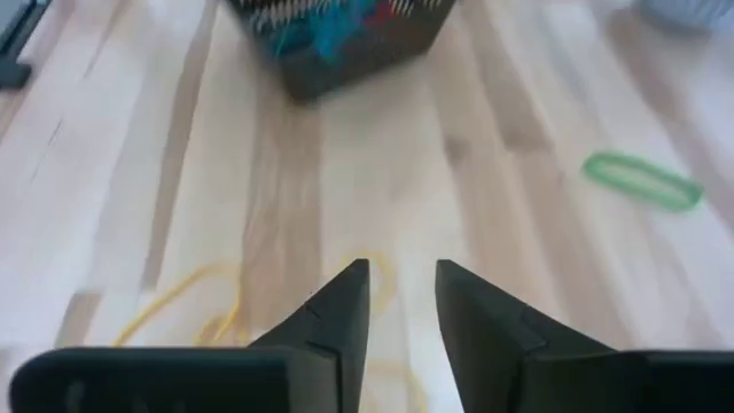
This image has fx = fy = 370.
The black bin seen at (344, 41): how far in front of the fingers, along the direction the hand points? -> 0.175 m.
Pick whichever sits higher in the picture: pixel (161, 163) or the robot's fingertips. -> Pixel (161, 163).
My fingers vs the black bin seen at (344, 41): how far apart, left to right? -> 0.027 m to the left.
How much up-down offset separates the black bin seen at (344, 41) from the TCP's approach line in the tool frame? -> 0.073 m up.
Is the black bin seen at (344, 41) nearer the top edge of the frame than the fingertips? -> Yes.
